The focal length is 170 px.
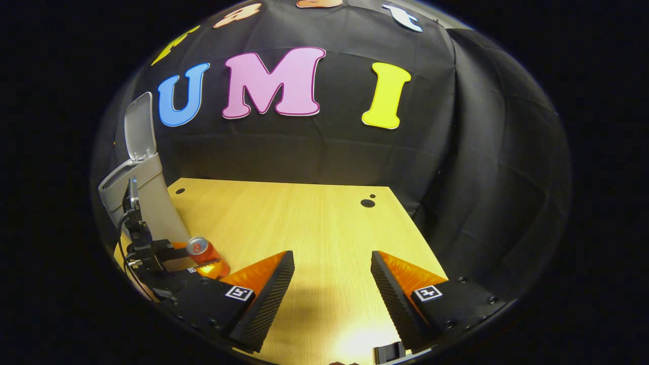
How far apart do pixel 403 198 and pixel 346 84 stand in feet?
2.26

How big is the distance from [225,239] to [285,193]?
0.32 metres

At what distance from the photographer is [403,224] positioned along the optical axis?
1.671 feet

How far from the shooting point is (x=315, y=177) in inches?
27.46

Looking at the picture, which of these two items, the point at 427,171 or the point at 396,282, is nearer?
the point at 396,282

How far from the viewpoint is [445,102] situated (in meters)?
0.48

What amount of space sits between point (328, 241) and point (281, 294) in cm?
34.4

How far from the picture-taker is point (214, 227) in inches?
15.96

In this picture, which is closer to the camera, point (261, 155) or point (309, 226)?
point (309, 226)

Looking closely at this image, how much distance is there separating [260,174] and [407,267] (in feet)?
2.22

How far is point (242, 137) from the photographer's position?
1.792 ft

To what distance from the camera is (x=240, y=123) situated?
0.51 meters

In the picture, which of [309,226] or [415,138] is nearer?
[309,226]

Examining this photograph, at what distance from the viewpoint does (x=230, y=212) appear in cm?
48.5

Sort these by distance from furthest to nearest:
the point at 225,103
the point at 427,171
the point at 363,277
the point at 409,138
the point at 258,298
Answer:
the point at 427,171, the point at 409,138, the point at 225,103, the point at 363,277, the point at 258,298

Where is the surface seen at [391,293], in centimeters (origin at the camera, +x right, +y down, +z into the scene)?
(4.3, 7.9, 7.7)

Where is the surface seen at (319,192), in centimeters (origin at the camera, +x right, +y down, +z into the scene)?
(-2.6, 2.9, 66.4)

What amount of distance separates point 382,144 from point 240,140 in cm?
57.0

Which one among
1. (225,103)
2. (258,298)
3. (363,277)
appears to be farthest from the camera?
(225,103)

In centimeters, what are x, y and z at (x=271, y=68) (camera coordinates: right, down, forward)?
(-18.3, -45.6, 38.5)

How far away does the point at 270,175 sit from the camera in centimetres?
67.4

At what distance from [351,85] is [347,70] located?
67 millimetres

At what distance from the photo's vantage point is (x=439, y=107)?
1.635ft
